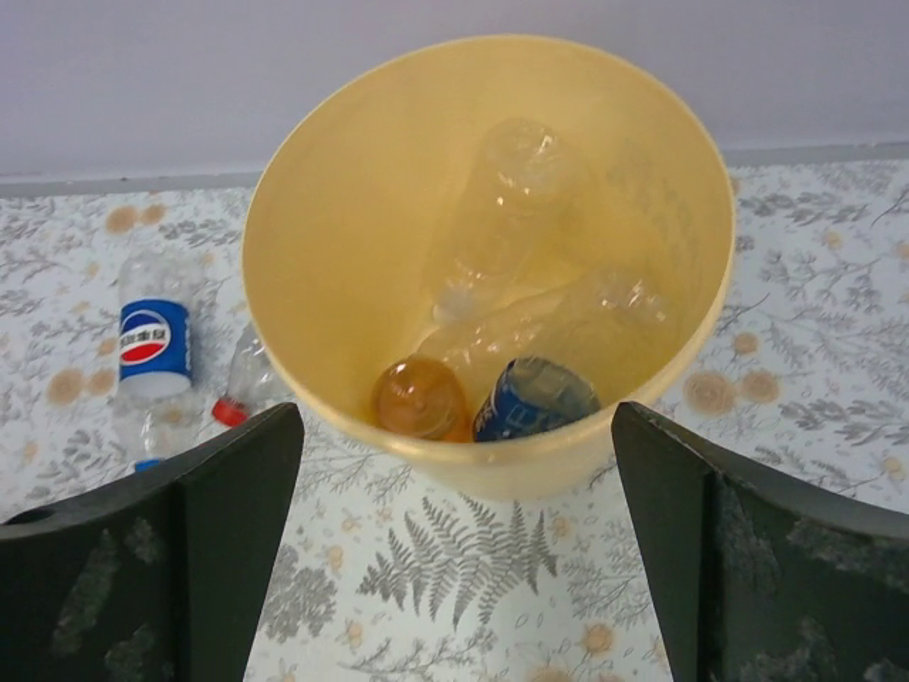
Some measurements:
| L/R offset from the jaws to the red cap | 7.9 inches to the left |
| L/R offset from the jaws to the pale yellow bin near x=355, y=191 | 2.5 inches to the left |
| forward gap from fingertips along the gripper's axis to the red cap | 7.5 inches |
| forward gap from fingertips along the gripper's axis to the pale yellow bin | 8.6 inches |
